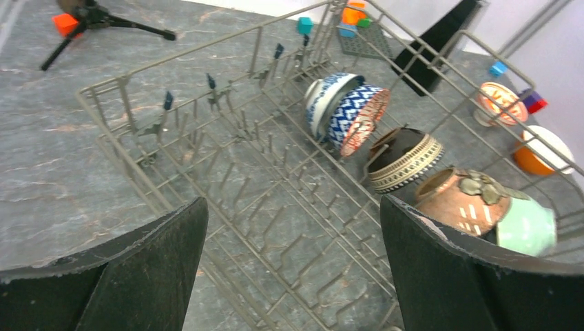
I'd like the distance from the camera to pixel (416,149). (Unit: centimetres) 38.2 centimetres
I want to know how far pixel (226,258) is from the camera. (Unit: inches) 15.0 inches
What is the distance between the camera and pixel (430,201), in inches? 15.2 inches
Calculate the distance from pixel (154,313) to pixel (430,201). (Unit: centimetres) 36.5 centimetres
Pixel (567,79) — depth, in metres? 0.726 metres
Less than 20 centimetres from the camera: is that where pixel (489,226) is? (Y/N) N
